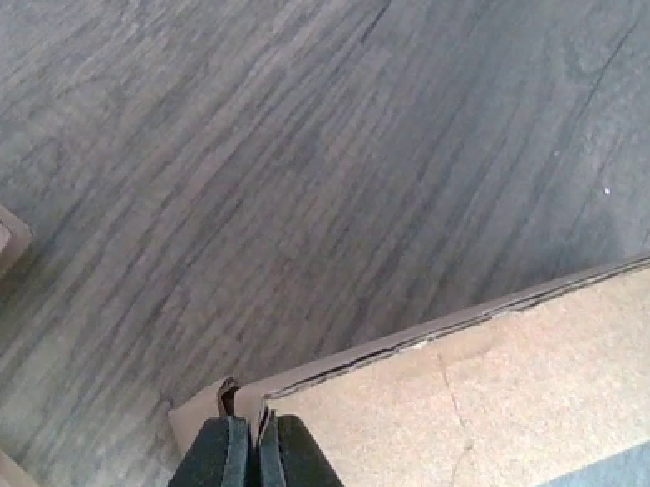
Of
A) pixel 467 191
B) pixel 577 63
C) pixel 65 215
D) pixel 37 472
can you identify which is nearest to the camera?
pixel 37 472

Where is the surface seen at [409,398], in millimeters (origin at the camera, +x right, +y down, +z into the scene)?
(15, 27, 118)

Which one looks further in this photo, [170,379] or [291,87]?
[291,87]

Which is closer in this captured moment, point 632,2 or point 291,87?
point 291,87

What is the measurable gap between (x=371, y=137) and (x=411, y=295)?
0.229 feet

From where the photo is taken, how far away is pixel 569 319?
13.0 cm

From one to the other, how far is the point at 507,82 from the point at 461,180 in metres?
0.058

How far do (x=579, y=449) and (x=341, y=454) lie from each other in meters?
0.045

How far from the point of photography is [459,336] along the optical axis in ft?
0.402

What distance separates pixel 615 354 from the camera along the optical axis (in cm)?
13.1

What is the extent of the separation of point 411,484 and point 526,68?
0.248 meters

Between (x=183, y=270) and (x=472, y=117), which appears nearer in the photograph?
(x=183, y=270)

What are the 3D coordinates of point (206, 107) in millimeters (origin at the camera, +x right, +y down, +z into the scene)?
(-50, -57, 268)

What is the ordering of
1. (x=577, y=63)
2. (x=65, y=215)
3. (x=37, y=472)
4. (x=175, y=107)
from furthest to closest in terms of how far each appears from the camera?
(x=577, y=63) > (x=175, y=107) > (x=65, y=215) > (x=37, y=472)

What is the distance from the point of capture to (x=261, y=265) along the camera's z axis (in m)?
0.256

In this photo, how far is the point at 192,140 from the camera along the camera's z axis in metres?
0.263

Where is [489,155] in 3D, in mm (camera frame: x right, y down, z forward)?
(72, -39, 296)

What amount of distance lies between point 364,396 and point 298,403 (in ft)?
0.041

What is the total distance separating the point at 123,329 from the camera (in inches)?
9.27

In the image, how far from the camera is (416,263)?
27.3 centimetres

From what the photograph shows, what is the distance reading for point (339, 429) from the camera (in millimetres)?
113

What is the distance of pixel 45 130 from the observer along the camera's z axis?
248 millimetres

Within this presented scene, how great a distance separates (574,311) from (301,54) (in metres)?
0.192
